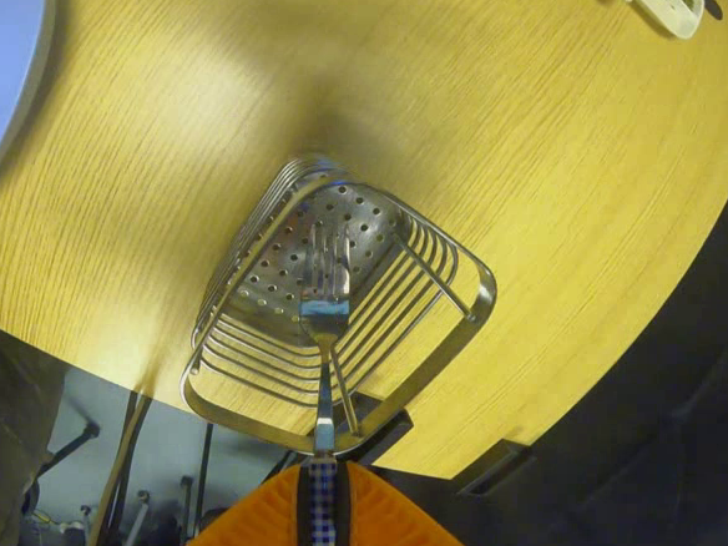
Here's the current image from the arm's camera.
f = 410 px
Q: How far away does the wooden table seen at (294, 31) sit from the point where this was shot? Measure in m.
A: The wooden table seen at (294, 31) sits about 0.164 m away.
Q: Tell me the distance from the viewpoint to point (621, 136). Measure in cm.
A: Depth: 22.4 cm.
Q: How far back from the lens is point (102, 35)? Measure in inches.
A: Point (102, 35) sits about 5.5 in away.
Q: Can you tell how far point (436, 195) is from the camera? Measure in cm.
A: It's about 21.7 cm away.
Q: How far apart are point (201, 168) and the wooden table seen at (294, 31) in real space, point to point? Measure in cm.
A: It's about 9.2 cm.
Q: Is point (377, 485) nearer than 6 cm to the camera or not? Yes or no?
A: No.
